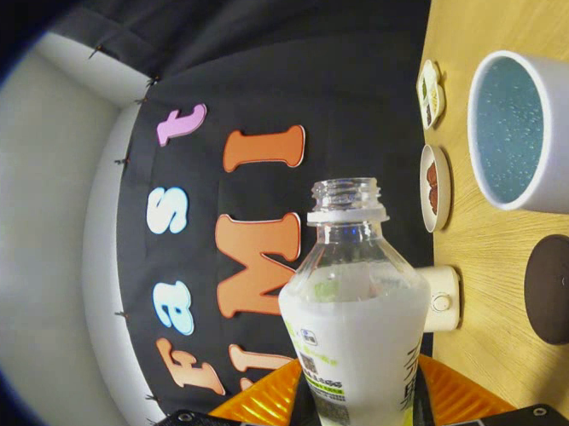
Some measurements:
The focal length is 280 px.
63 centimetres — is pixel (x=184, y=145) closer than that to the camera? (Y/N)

N.

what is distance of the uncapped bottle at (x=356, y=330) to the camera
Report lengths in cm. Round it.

Roughly 8 centimetres.

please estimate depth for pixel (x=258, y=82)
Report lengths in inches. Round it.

The depth is 36 inches.

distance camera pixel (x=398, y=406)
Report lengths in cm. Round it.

9 centimetres.

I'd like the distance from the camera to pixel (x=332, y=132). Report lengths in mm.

757 millimetres or so.

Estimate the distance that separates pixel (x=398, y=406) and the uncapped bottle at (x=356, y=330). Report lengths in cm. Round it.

6 centimetres

